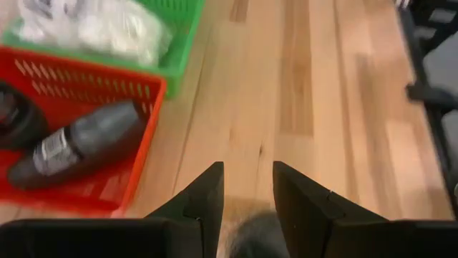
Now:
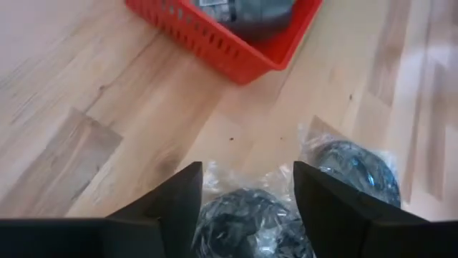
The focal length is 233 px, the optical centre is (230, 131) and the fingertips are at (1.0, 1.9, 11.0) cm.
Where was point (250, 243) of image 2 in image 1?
out of view
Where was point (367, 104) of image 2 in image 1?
[283, 147]
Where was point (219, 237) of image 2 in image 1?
out of view
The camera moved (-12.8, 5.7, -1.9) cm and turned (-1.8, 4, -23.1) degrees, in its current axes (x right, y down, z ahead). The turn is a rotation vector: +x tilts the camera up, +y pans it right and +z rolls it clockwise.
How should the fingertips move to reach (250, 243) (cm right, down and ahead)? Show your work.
Same point in image 1: out of view, so can't triangulate
Depth ≈ 14.3 cm
Right of the camera = (x − centre x) × depth / focal length = (250 − 230) × 14.3 / 233 = 1.2 cm
Down from the camera = (y − centre y) × depth / focal length = (243 − 131) × 14.3 / 233 = 6.9 cm
From the fingertips = (right, down, depth) − fingertips = (1.2, 6.9, 14.3) − (1.0, 1.9, 11.0) = (0.2, 5.0, 3.3) cm
If I closed now, would that point be between the fingertips? no
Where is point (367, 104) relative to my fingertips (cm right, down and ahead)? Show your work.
Same point in image 1: (283, 147)
Lens distortion: small
Corrected for the turn = (283, 147) rotated by (1.8, -4, 23.1) degrees = (258, 156)
Parallax in x = 258 − 367 = -109 px
Pixels from centre = 258 − 230 = 28 px
Depth = (focal length × move right − pixels from centre × move ahead) / parallax = (233 × (-12.8) − 28 × (-1.9)) / (-109) = (-2982.4 − (-53.2)) / (-109) = -2929.2 / (-109) = 26.9 cm
Right of the camera ≈ 16.0 cm
Down from the camera ≈ -3.1 cm
From the fingertips = (right, down, depth) − fingertips = (16.0, -3.1, 26.9) − (1.0, 1.9, 11.0) = (15.0, -5.0, 15.9) cm
If I closed now, would that point be between the fingertips? no
